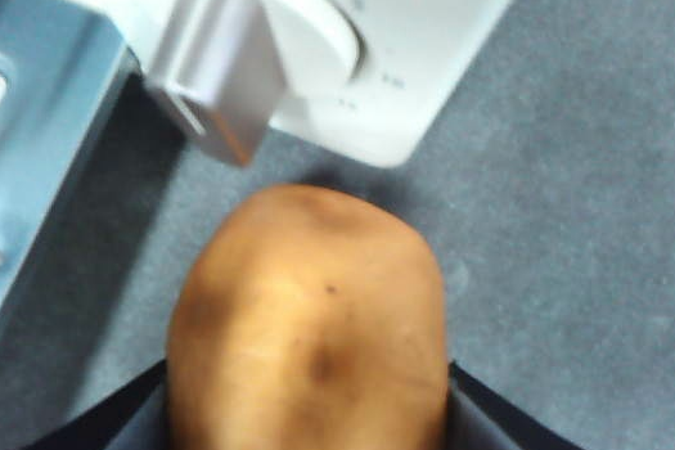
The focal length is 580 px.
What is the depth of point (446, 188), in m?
0.165
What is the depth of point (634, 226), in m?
0.164
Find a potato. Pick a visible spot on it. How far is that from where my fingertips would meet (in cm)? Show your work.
Where the fingertips would meet: pixel (313, 373), depth ~ 13.4 cm
Potato: pixel (307, 341), depth ~ 10.1 cm
Ahead = object depth - fingertip depth = 10.1 - 13.4 = -3.3 cm
Right of the fingertips ~ -0.1 cm
Down from the fingertips ~ -1.2 cm
Straight-line distance = sqrt(ahead**2 + right**2 + down**2) = sqrt((-3.3)**2 + (-0.1)**2 + (-1.2)**2) = 3.5 cm
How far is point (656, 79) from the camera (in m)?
0.168
